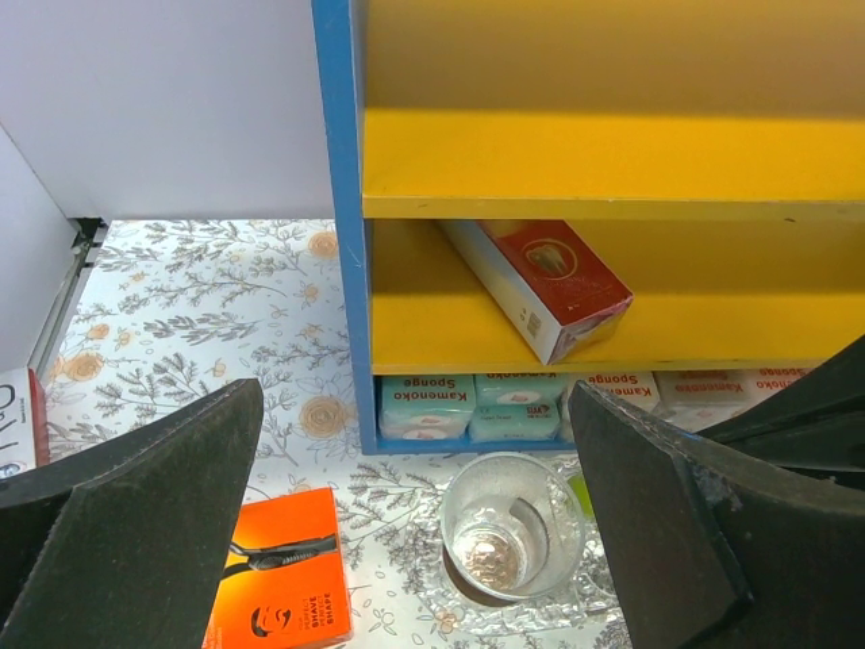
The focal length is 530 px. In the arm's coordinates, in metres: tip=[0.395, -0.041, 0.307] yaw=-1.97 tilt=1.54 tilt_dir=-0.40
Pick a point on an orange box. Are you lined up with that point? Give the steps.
Orange box: at (284, 595)
Spot straight below the gripper: (393, 602)
Error right in the picture ~ -0.074 m
Error up in the picture ~ -0.002 m
Picture right, in the arm's axes = (cos(yaw), sin(yaw)) = (cos(-1.97), sin(-1.97)) = (-0.389, -0.921)
Picture up, in the arm's axes = (-sin(yaw), cos(yaw)) = (0.921, -0.389)
Move = error right * picture right + error up * picture up = -0.074 * (-0.389, -0.921) + (-0.002) * (0.921, -0.389) = (0.027, 0.069) m
Target = tip + move = (0.395, -0.041) + (0.027, 0.069) = (0.422, 0.028) m
Distance to move = sqrt(0.027**2 + 0.069**2) = 0.074 m
Lined up (within 0.02 m)? 0.074 >= 0.02, so no
